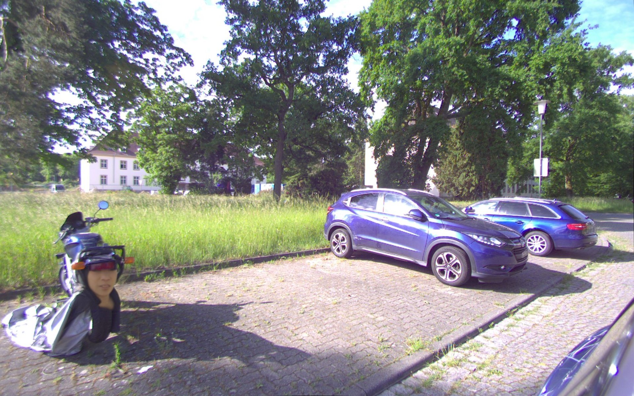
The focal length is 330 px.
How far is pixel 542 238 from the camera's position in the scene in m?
8.54

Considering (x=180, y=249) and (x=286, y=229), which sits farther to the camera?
(x=286, y=229)

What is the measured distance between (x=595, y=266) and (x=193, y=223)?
9066 mm

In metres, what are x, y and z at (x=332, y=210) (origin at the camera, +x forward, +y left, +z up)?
(7.82, -0.47, -0.36)

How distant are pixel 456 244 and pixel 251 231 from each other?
15.0 ft

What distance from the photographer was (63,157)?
23941 mm

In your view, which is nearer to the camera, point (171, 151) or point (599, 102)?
point (171, 151)

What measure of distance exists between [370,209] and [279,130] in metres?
17.3

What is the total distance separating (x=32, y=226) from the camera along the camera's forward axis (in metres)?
5.44

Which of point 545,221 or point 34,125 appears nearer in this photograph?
point 545,221

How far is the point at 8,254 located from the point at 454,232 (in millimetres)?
6934

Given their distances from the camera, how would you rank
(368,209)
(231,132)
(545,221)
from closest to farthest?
1. (368,209)
2. (545,221)
3. (231,132)

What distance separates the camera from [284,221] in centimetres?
869

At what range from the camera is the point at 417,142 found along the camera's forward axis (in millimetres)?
24710

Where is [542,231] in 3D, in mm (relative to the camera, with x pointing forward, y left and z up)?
(8521, -5976, -929)

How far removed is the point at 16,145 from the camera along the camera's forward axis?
15.4 meters

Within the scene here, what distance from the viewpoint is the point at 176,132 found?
45.0 m

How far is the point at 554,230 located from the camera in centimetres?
825

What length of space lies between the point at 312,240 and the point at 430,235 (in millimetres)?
3380

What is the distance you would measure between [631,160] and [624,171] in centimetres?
184

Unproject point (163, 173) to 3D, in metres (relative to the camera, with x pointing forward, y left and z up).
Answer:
(43.23, 19.67, 2.60)

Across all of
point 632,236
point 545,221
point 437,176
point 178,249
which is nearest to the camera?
point 178,249

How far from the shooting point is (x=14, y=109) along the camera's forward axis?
14927 millimetres
